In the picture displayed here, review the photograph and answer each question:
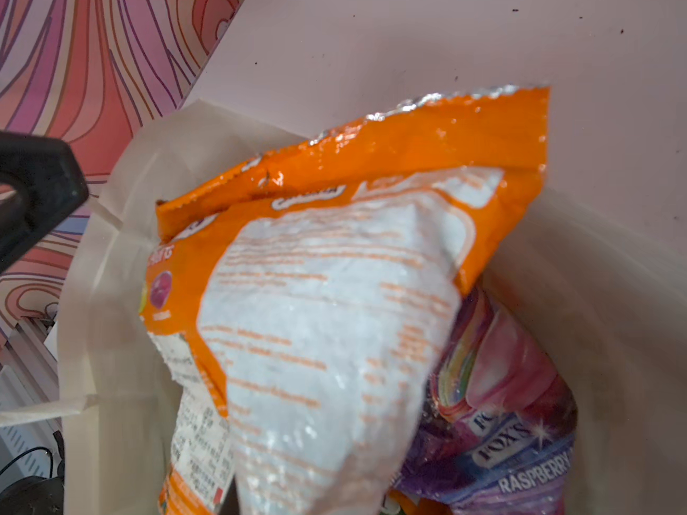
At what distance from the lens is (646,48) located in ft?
1.242

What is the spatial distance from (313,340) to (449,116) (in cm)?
5.3

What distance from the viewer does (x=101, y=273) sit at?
0.139 m

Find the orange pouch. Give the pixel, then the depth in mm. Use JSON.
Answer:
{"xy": [325, 334], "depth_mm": 62}

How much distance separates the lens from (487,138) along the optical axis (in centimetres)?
7.8

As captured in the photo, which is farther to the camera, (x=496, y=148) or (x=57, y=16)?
(x=57, y=16)

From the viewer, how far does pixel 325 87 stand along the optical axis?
1.462 feet

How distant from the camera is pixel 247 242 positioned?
8.3cm

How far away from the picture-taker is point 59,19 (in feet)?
1.224

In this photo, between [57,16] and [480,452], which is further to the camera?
[57,16]

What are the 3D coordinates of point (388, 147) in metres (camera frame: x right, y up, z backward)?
(0.009, 0.023, -0.084)

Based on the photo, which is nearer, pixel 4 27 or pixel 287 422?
pixel 287 422

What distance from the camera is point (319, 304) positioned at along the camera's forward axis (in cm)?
6.5

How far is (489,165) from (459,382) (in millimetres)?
107

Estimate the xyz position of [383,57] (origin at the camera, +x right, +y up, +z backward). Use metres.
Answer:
(0.043, 0.221, -0.437)

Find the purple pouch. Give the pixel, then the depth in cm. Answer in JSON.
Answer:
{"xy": [511, 443], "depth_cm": 15.2}

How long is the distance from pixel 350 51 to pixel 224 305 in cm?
45.2

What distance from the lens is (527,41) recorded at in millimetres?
404

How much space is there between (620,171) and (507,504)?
0.316 meters
